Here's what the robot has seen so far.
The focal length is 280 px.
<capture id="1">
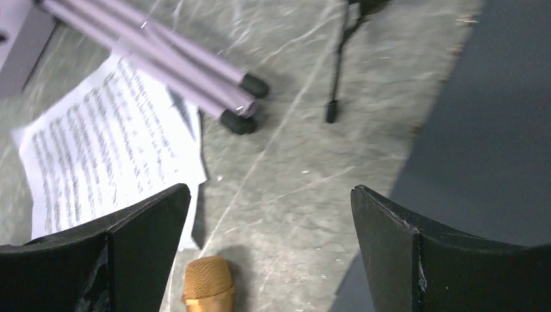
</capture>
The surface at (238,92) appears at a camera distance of 27.9 centimetres.
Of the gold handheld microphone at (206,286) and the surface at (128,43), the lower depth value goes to the gold handheld microphone at (206,286).
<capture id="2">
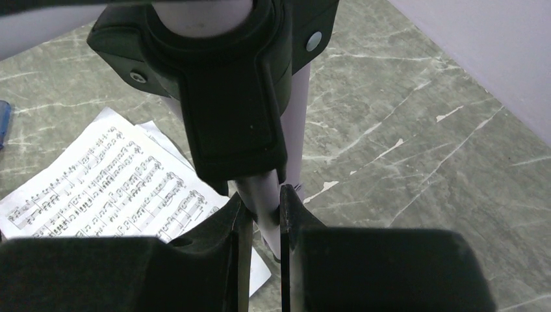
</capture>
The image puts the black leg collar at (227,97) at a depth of 7.3 centimetres.
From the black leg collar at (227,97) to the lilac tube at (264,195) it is 4.7 centimetres.
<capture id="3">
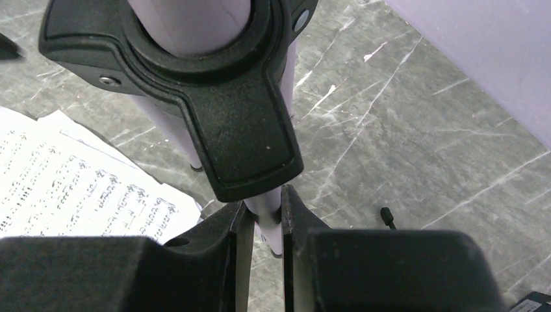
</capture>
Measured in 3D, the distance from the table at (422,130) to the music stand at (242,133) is 38.7 centimetres.
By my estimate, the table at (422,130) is 39.4 centimetres from the camera.
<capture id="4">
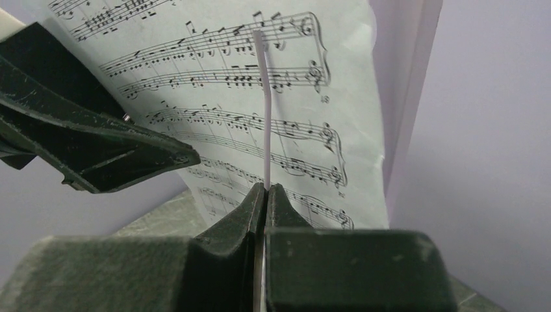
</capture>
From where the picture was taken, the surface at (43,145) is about 16.9 centimetres away.
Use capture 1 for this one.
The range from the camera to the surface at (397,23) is 25.7 centimetres.
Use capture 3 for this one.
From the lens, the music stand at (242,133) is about 6.9 centimetres away.
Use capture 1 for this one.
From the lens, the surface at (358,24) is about 25.0 centimetres away.
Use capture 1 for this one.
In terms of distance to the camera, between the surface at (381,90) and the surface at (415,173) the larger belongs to the surface at (381,90).
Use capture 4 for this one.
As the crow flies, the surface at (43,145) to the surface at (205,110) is 9.9 centimetres.
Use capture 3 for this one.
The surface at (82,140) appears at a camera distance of 36.8 centimetres.
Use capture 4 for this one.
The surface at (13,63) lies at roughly 16.1 centimetres from the camera.
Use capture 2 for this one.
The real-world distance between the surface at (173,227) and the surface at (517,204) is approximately 44.4 centimetres.
